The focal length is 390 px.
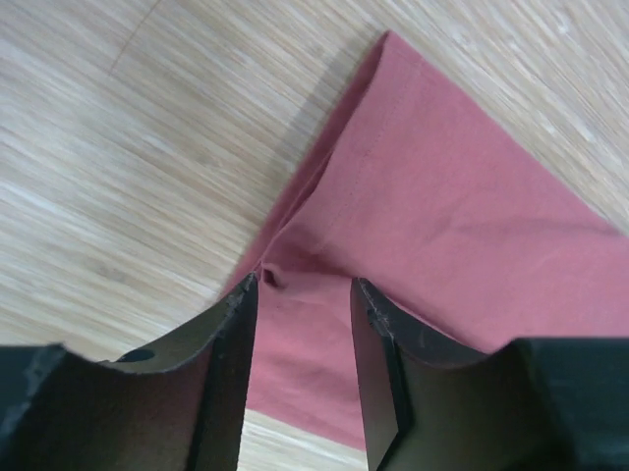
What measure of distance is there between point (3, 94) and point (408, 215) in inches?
7.28

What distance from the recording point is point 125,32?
153mm

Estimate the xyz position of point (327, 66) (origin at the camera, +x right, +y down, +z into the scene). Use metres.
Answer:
(0.006, -0.079, 0.176)

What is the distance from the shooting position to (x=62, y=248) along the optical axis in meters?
0.170

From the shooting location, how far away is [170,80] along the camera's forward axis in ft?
0.532

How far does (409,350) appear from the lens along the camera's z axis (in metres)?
0.078

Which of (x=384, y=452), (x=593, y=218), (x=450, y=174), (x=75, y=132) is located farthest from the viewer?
(x=593, y=218)

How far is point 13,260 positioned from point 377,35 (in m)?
0.192

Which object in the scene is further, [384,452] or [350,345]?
[350,345]

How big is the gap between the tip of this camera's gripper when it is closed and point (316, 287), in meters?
0.054

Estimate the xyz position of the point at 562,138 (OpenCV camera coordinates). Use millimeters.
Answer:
(141, -56, 218)

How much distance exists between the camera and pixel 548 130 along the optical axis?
0.702 feet

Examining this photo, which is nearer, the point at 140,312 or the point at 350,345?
the point at 140,312

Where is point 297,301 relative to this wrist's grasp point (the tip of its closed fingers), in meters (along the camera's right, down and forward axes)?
(-0.006, 0.015, 0.052)

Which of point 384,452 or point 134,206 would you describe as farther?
point 134,206

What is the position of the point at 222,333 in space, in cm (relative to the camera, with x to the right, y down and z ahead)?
(-2.2, 2.2, 8.9)

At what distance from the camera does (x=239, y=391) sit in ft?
0.346

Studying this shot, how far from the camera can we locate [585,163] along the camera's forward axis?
0.742 ft

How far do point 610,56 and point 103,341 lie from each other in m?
0.307

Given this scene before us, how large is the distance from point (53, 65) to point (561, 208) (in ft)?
0.870

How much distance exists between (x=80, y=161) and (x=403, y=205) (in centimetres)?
15.2

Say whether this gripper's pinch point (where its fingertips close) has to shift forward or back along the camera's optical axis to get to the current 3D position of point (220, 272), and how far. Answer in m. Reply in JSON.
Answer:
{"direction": "forward", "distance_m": 0.042}

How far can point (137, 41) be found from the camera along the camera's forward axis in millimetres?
155

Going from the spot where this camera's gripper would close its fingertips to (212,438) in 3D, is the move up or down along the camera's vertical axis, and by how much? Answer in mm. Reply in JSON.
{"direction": "down", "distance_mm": 22}

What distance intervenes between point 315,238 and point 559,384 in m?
0.162

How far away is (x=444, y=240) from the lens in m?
0.213

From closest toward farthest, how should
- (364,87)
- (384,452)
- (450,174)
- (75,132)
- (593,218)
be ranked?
(384,452) < (75,132) < (364,87) < (450,174) < (593,218)
